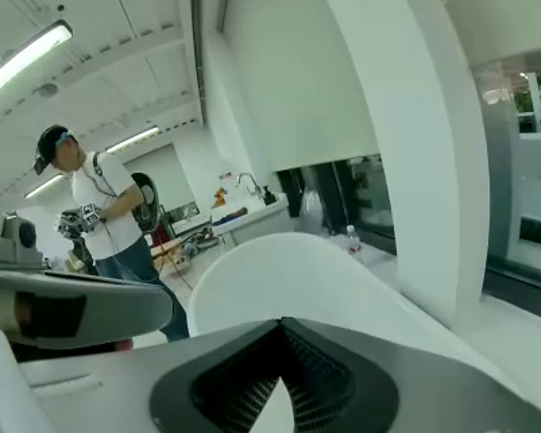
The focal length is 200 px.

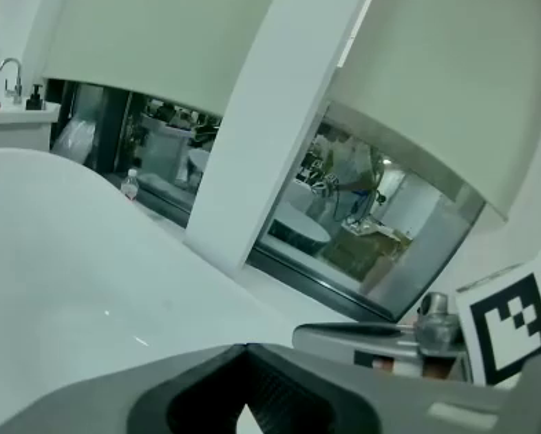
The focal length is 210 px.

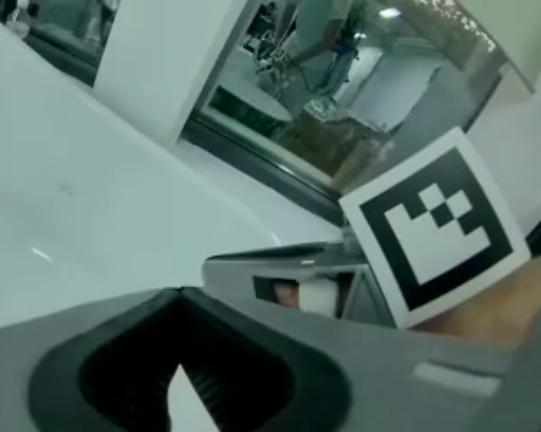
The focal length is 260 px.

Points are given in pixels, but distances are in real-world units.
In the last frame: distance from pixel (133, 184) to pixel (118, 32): 32.1 cm.
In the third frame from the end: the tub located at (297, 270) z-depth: 102.3 cm.
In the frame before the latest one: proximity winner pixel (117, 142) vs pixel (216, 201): Pixel (216, 201).
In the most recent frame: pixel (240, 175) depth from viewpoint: 84.0 cm.
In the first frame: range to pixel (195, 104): 373.8 cm.
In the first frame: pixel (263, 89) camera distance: 134.5 cm.
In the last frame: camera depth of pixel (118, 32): 37.5 cm.
